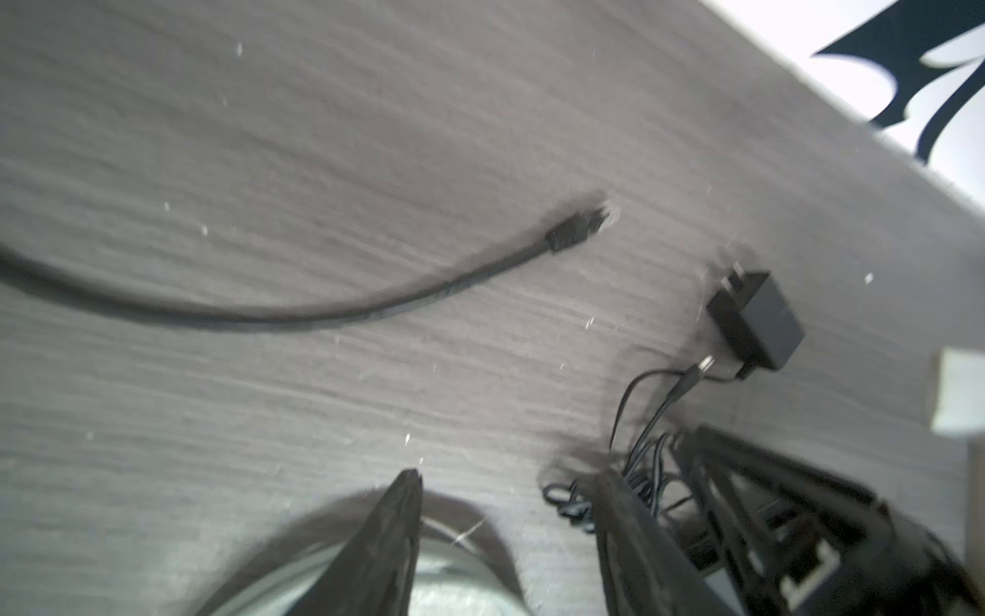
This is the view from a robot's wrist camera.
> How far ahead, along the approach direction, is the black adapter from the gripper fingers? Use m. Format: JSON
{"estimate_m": 0.117}
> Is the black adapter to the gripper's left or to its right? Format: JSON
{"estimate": "right"}
